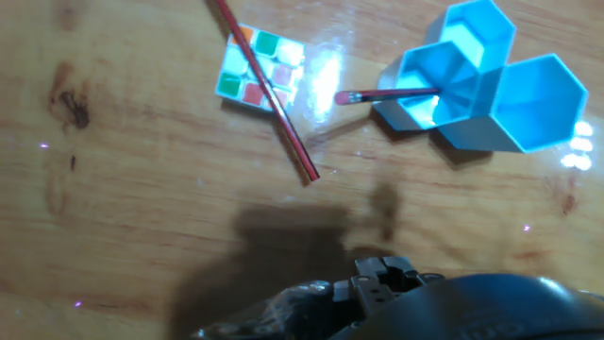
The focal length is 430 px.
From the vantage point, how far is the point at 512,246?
394 millimetres

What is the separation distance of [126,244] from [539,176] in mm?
375

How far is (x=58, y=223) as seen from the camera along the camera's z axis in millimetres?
375

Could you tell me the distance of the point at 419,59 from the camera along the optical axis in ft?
1.111

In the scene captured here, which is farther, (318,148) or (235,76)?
(318,148)

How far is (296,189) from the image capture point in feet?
1.252

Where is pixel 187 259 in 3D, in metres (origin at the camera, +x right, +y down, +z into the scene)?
(-0.108, 0.077, 0.382)

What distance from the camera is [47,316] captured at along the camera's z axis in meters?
0.380

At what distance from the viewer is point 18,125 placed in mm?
367

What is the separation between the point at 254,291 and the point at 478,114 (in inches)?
9.44

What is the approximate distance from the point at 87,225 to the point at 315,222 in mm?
200

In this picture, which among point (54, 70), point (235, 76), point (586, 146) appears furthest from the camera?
point (586, 146)

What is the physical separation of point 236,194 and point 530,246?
0.274m

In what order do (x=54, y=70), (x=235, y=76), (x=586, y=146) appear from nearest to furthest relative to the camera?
1. (x=235, y=76)
2. (x=54, y=70)
3. (x=586, y=146)

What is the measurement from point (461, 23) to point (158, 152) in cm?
28.8

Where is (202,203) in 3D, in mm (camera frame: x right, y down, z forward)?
(-94, 27, 379)

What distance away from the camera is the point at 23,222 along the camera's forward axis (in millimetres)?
373

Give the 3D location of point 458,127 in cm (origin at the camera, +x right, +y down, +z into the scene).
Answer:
(11.7, -3.5, 33.4)

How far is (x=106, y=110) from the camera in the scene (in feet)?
1.212

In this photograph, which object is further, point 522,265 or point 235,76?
point 522,265

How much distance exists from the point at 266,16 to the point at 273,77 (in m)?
0.082

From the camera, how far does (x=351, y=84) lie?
37.7 cm
